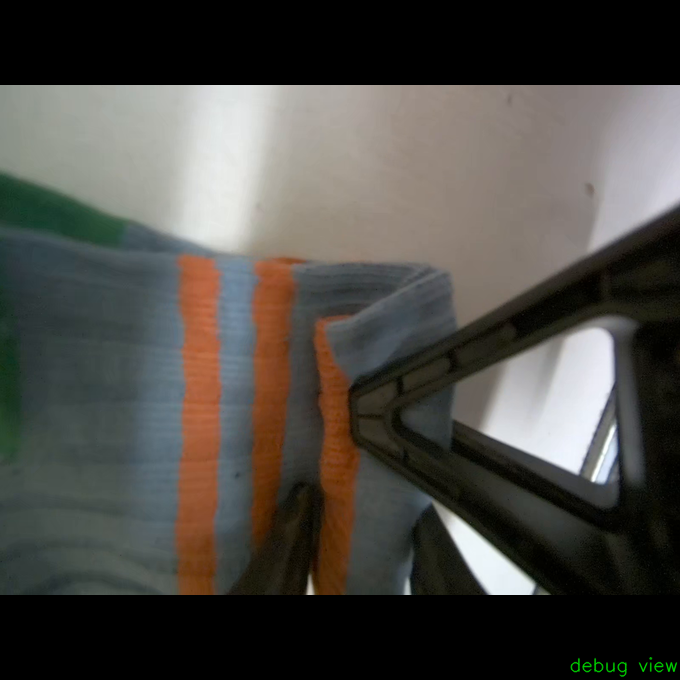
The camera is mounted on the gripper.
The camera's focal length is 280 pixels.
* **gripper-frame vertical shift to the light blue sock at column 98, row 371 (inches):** 1.9 up
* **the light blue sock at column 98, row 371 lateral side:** left
